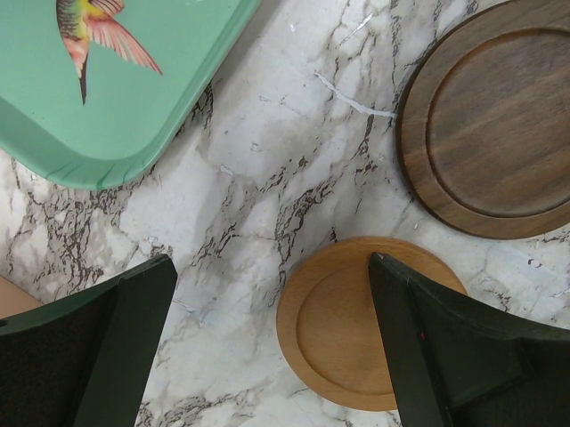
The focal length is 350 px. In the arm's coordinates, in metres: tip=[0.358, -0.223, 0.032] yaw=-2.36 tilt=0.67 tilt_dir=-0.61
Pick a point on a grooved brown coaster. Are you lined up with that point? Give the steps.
Grooved brown coaster: at (484, 126)
Spot straight below the gripper: (277, 250)
Error right in the picture ≈ 0.083 m
Error up in the picture ≈ 0.055 m
Picture right, in the arm's axes = (cos(yaw), sin(yaw)) = (cos(-2.36), sin(-2.36)) = (-0.710, -0.704)
Picture up, in the arm's axes = (-sin(yaw), cos(yaw)) = (0.704, -0.710)
Move = error right · picture right + error up · picture up = 0.083 · (-0.710, -0.704) + 0.055 · (0.704, -0.710) = (-0.020, -0.097) m
New position = tip + move = (0.358, -0.223) + (-0.020, -0.097) = (0.338, -0.320) m
Length of the move = √((-0.020)² + (-0.097)²) = 0.099 m
Lined up (within 0.02 m)? 0.099 ≥ 0.02, so no
